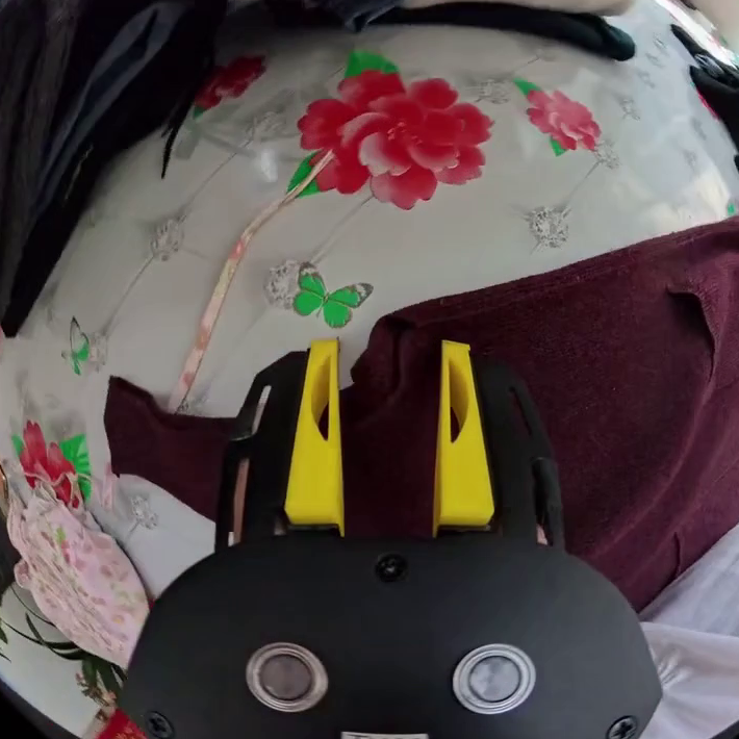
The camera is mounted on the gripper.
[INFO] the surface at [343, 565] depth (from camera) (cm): 5.1
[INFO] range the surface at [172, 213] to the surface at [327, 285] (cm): 17.1
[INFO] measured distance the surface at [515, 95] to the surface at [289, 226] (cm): 26.3
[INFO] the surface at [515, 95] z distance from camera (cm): 18.7
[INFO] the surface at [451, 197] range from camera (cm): 20.1
